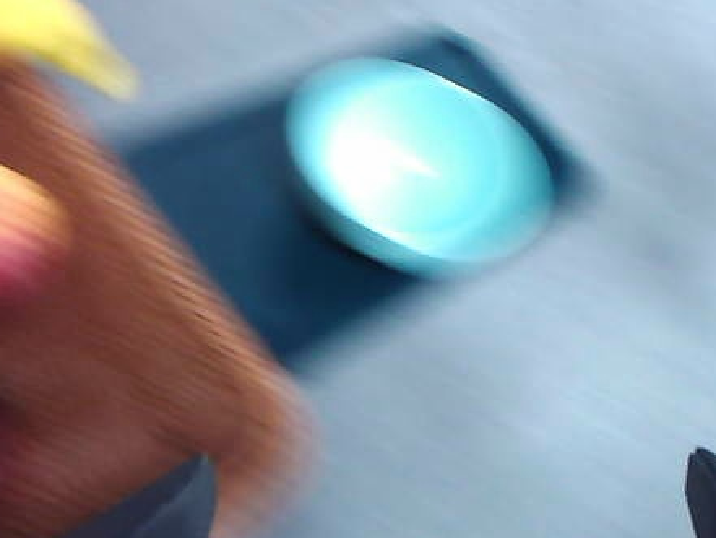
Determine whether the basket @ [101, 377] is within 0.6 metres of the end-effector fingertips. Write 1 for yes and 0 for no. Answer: 1
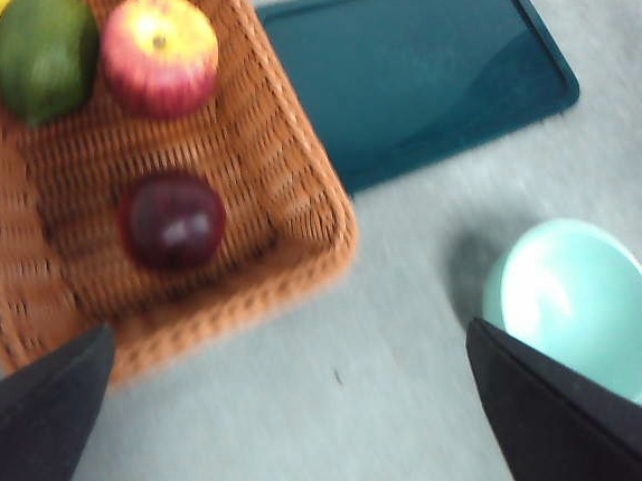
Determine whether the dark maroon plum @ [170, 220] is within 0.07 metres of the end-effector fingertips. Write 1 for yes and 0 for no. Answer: 0
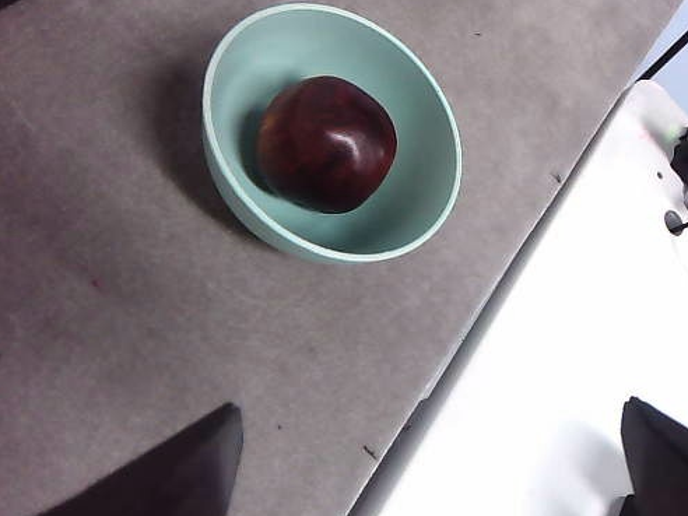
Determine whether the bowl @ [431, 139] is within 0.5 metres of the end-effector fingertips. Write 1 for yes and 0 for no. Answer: 1
